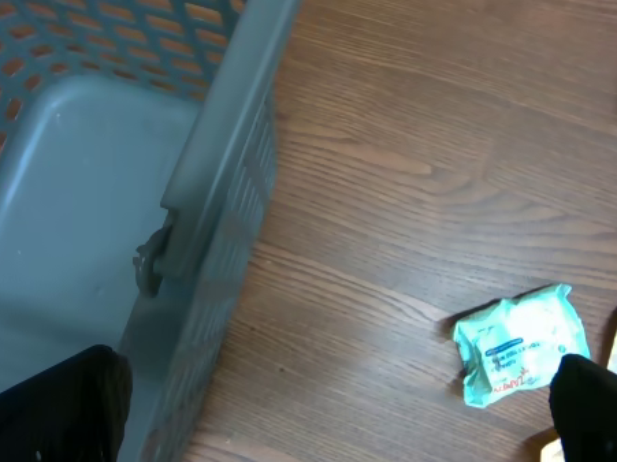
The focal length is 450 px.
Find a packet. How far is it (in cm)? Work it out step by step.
Location: (516, 338)
Opposite edges: (462, 362), (582, 326)
Size in the image = √((582 - 462)² + (362 - 326)²) = 125 px
Real size ≈ 10.5 cm
Distance from the camera = focal length · real size / size in the image = 450 · 10.5 / 125 = 37.8 cm
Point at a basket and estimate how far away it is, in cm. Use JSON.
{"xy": [86, 129], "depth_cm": 40.0}
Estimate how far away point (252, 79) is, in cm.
15.7
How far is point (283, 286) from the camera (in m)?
0.399
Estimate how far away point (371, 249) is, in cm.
40.4
